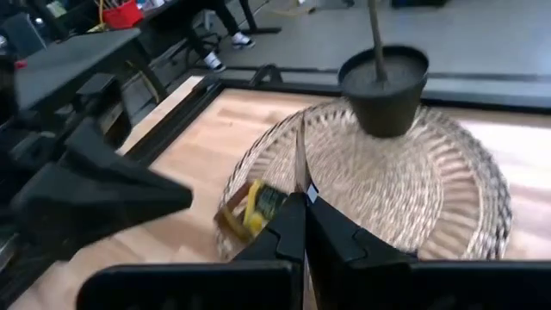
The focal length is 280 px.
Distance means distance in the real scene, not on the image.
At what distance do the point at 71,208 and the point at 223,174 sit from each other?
13.62 inches

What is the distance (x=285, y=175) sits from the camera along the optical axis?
43.7 cm

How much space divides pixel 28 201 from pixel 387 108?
0.357 m

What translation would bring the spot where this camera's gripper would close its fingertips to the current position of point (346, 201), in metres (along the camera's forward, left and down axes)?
(0.260, -0.076, 0.043)

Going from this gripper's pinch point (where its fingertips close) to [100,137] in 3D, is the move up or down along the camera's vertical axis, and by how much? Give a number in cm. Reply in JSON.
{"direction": "up", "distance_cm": 3.0}

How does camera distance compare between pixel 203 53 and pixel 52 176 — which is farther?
pixel 203 53

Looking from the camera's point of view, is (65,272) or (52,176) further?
(65,272)

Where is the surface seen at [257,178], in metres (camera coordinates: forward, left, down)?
(0.450, 0.037, 0.037)

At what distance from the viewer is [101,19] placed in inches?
84.43

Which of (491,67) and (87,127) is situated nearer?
(87,127)

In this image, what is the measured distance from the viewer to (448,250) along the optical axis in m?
0.292

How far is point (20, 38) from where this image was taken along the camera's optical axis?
2.545 meters

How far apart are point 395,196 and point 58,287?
0.523 metres

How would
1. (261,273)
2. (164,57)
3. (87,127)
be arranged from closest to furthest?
(261,273) → (87,127) → (164,57)

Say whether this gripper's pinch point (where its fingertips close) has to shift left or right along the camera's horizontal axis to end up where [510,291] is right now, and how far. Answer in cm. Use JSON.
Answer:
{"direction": "right", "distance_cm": 1.9}

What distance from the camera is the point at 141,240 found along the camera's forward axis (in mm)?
444

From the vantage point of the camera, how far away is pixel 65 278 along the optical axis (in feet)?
1.440

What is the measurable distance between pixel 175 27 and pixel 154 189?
3.101m

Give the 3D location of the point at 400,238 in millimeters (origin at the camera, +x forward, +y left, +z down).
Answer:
(314, -136, 95)

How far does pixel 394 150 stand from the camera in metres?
0.403

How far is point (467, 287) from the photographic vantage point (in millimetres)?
35

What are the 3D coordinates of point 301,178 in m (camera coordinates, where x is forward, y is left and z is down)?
(0.099, -0.007, 0.008)

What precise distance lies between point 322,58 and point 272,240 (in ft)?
8.371

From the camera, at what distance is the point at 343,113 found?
1.621 feet

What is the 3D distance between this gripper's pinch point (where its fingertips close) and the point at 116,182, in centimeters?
12.2

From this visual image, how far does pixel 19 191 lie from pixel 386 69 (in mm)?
410

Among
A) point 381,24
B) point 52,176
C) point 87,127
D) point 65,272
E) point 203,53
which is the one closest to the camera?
point 52,176
